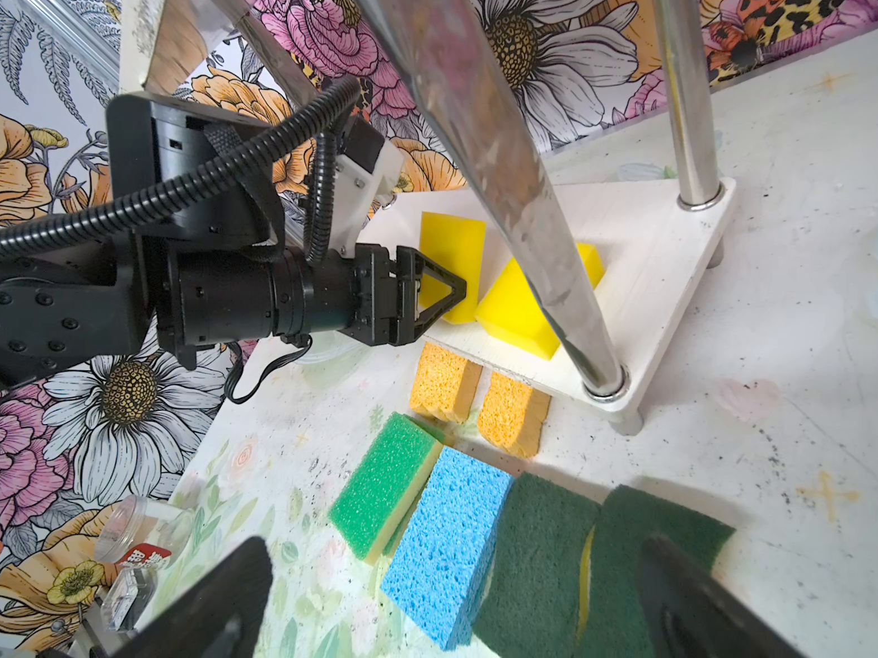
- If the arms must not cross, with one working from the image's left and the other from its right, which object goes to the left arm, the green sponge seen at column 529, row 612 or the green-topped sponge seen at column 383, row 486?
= the green-topped sponge
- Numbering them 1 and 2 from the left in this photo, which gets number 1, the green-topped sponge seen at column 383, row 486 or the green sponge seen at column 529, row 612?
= the green-topped sponge
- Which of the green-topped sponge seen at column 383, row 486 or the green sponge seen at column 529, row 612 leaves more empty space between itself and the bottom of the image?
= the green-topped sponge
